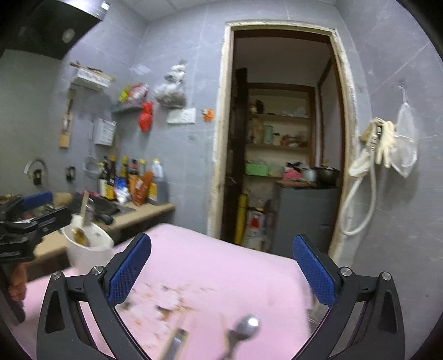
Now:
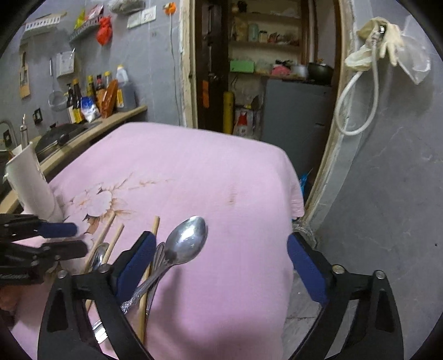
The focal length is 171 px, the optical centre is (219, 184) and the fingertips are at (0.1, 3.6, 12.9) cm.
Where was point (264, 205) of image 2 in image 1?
[293, 306]
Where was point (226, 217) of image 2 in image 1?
[269, 314]
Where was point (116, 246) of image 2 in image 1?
[194, 332]
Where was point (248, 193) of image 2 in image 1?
[282, 298]
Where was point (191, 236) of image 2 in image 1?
[252, 325]
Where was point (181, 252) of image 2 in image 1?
[248, 334]
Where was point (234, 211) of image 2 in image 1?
[274, 310]
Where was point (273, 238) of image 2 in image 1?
[300, 326]
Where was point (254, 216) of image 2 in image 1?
[287, 313]
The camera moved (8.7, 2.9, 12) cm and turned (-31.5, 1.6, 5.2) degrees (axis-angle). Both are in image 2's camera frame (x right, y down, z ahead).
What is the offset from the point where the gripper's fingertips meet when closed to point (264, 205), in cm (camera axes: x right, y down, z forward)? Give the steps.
Match in image 1: (293, 306)
Lens distortion: too large to triangulate
Depth by eye ≈ 21.0 cm
Right of the camera ≈ 5.7 cm
Down from the camera ≈ 2.6 cm
Offset = (right, down, depth) − fingertips = (5.7, 2.6, 21.0) − (0.1, 3.6, 12.9) = (5.6, -1.0, 8.1) cm
Between the fingers? no
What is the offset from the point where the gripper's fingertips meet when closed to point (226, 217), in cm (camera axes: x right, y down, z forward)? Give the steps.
Match in image 1: (269, 314)
Lens distortion: too large to triangulate
Depth by eye ≈ 19.5 cm
Right of the camera = (x − centre x) × depth ÷ focal length = (226 − 219) × 19.5 ÷ 171 = 0.8 cm
Down from the camera = (y − centre y) × depth ÷ focal length = (217 − 184) × 19.5 ÷ 171 = 3.8 cm
Offset = (right, down, depth) − fingertips = (0.8, 3.8, 19.5) − (0.1, 3.6, 12.9) = (0.7, 0.2, 6.6) cm
Between the fingers? no
